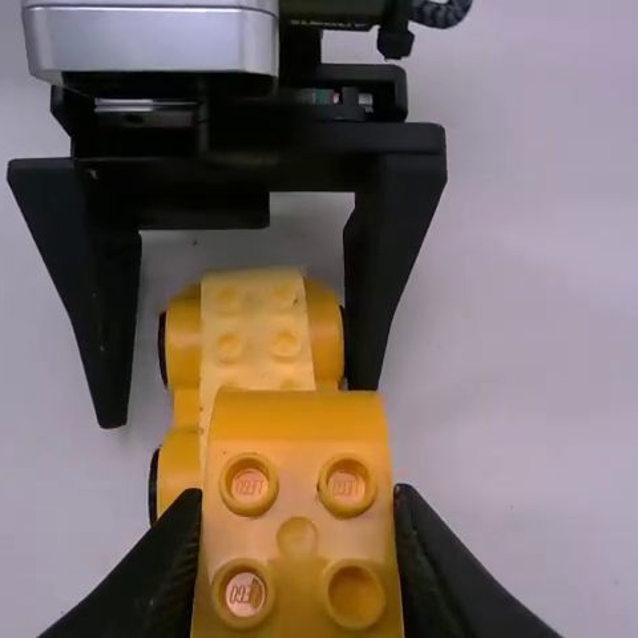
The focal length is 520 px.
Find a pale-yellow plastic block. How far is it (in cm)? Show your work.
Location: (298, 561)
Edges: (204, 513), (391, 513)
Apparent size = 391 - 204 = 187 px
Actual size ≈ 3.0 cm
Distance from the camera = focal length * actual size / apparent size = 520 * 3.0 / 187 = 8.3 cm
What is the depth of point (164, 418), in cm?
17.7
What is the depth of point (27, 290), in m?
0.20
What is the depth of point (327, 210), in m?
0.23
